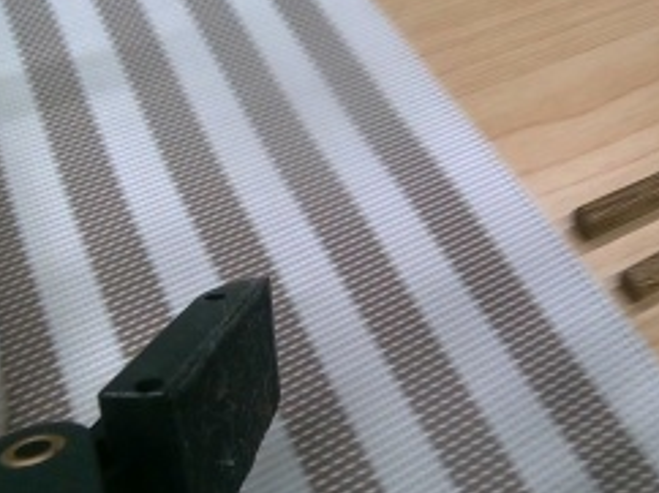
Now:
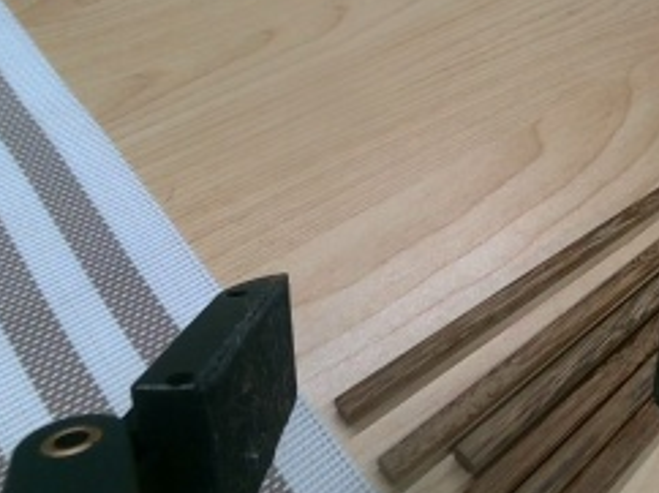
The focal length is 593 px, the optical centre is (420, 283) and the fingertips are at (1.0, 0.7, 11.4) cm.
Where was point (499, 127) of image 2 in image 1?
out of view
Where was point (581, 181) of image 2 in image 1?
out of view
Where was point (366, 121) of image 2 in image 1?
out of view
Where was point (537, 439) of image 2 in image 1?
out of view
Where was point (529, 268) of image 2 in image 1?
out of view
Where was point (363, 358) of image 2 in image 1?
[601, 180]
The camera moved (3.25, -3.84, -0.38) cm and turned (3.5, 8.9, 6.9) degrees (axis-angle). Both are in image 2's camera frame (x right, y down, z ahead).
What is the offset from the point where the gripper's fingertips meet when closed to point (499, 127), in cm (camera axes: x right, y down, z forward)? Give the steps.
Match in image 1: out of view, so can't triangulate
Depth ≈ 20.7 cm
Right of the camera = (x - centre x) · depth / focal length = (499 - 420) · 20.7 / 593 = 2.8 cm
Down from the camera = (y - centre y) · depth / focal length = (127 - 283) · 20.7 / 593 = -5.4 cm
Offset = (right, down, depth) - fingertips = (2.8, -5.4, 20.7) - (1.0, 0.7, 11.4) = (1.8, -6.1, 9.3) cm
Between the fingers? no
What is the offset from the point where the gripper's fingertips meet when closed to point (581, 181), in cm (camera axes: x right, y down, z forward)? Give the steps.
Match in image 1: out of view, so can't triangulate
Depth ≈ 19.6 cm
Right of the camera = (x - centre x) · depth / focal length = (581 - 420) · 19.6 / 593 = 5.3 cm
Down from the camera = (y - centre y) · depth / focal length = (181 - 283) · 19.6 / 593 = -3.4 cm
Offset = (right, down, depth) - fingertips = (5.3, -3.4, 19.6) - (1.0, 0.7, 11.4) = (4.3, -4.1, 8.2) cm
Between the fingers? no
